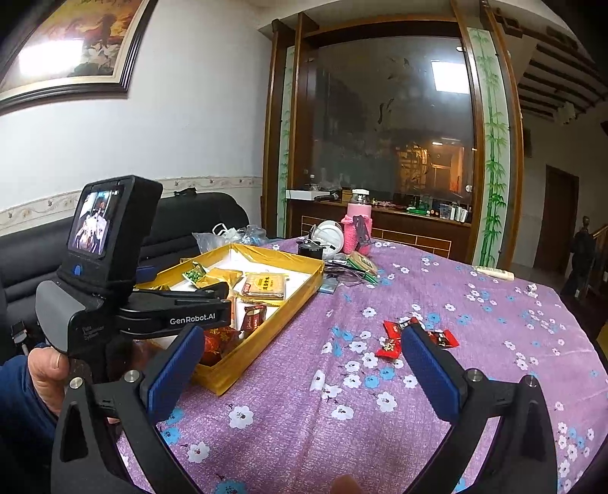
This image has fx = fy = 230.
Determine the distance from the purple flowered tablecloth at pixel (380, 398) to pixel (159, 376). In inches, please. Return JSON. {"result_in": 8.4}
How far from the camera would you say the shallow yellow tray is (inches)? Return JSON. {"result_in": 10.1}
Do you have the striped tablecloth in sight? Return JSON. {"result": false}
